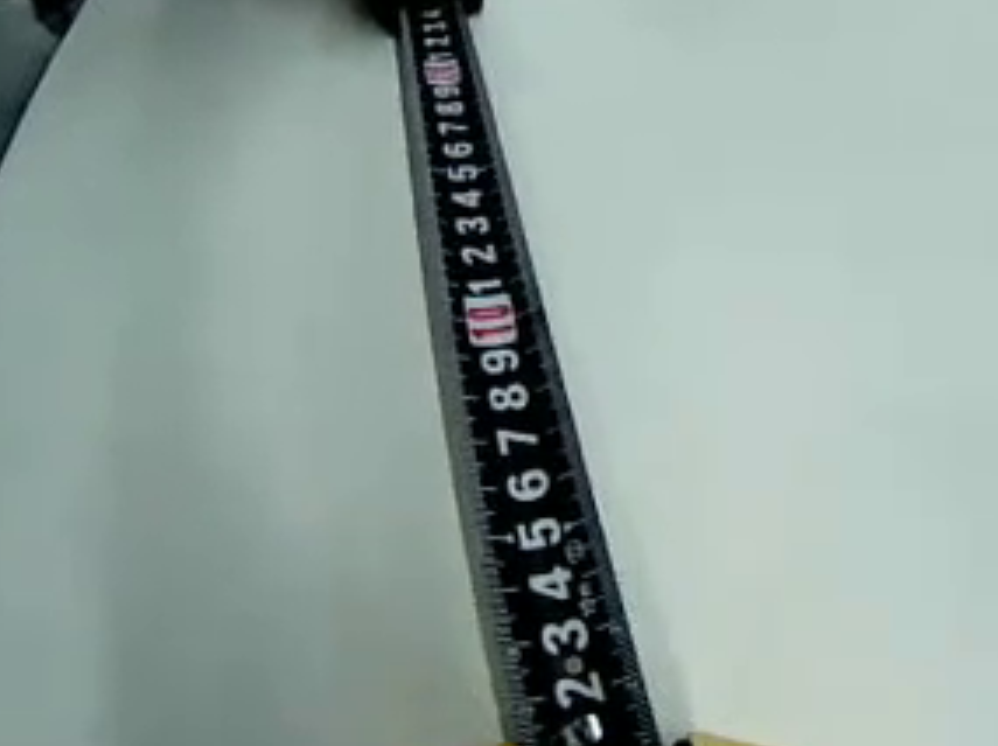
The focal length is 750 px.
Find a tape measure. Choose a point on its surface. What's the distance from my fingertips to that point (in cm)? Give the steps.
Where the fingertips would meet: at (604, 739), depth ~ 12.5 cm
Tape measure: at (548, 604), depth ~ 13.3 cm
Ahead = object depth - fingertip depth = 13.3 - 12.5 = 0.8 cm
Right of the fingertips ~ -1.0 cm
Down from the fingertips ~ -2.4 cm
Distance = sqrt(ahead**2 + right**2 + down**2) = sqrt(0.8**2 + (-1.0)**2 + (-2.4)**2) = 2.7 cm
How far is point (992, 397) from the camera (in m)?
0.153
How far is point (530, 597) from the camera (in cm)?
13.4
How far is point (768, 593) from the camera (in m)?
0.137
